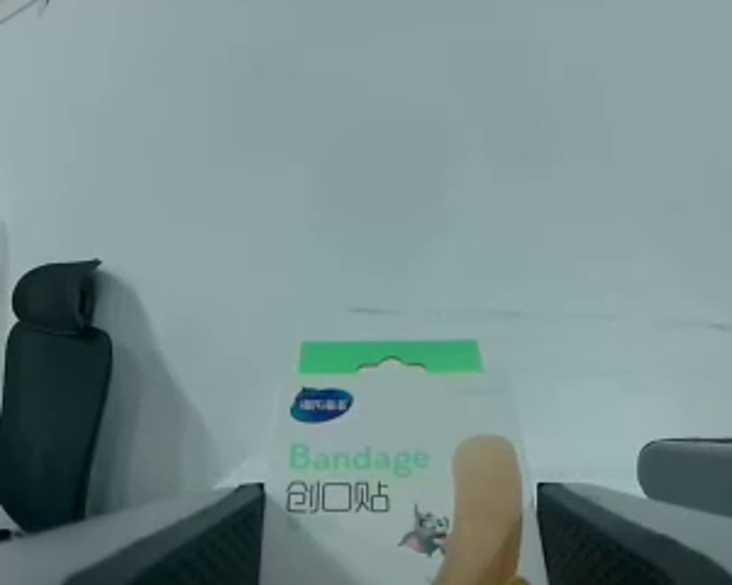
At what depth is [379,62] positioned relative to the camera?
69.4 cm

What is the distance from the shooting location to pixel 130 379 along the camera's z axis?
2.592ft

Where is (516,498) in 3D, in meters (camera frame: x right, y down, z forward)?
(0.038, 0.054, 0.082)

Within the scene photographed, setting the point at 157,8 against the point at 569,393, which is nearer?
the point at 569,393

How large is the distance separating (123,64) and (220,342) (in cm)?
80.1

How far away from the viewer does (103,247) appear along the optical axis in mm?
811

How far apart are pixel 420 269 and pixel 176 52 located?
80.9 centimetres

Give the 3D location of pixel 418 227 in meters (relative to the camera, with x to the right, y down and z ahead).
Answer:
(0.096, -0.121, 0.670)

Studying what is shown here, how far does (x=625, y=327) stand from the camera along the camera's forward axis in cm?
58.6

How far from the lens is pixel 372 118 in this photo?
0.693 m

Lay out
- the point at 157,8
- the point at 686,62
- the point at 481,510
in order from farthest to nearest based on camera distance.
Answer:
the point at 157,8 > the point at 686,62 > the point at 481,510

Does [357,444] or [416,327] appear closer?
[357,444]

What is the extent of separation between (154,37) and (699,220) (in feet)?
4.421

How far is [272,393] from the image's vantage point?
2.374 ft

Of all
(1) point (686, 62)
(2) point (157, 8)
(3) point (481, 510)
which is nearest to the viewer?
(3) point (481, 510)

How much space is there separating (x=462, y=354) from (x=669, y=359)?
2.370 feet

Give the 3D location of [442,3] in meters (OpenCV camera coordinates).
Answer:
(0.151, -0.630, 0.674)

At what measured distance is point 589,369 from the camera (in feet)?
1.965

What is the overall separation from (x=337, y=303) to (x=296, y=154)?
311mm

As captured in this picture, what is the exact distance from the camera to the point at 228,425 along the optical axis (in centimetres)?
74.1

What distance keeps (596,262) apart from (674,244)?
17.6 cm

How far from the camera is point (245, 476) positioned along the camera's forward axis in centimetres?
62.1

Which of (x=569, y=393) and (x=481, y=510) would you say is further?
(x=569, y=393)
